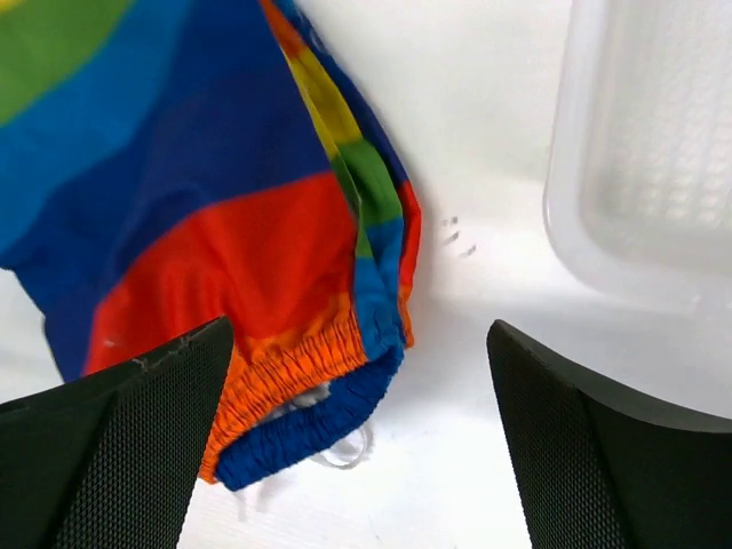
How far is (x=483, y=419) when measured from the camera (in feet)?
0.987

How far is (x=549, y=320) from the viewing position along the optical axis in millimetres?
288

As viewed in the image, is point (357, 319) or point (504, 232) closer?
point (357, 319)

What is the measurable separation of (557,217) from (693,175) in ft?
0.263

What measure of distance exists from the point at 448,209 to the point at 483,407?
0.441ft

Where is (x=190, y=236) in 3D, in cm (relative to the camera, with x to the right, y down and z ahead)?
(-10.4, -2.0, 25.2)

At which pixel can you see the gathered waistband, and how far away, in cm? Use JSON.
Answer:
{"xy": [286, 373], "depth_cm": 24.1}

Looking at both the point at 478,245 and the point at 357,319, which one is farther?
the point at 478,245

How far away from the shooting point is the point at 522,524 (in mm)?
298

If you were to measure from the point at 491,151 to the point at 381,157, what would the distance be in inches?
2.90

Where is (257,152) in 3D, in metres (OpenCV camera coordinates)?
(-0.065, -0.067, 0.251)

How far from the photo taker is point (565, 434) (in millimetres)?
89

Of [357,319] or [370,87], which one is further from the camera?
[370,87]

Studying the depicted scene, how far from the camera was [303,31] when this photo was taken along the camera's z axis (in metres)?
0.286

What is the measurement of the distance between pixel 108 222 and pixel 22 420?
11.60 inches

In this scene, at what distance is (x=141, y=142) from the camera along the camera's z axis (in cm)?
30.7

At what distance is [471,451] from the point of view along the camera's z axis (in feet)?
0.996

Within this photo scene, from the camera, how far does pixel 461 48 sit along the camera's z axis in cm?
29.6
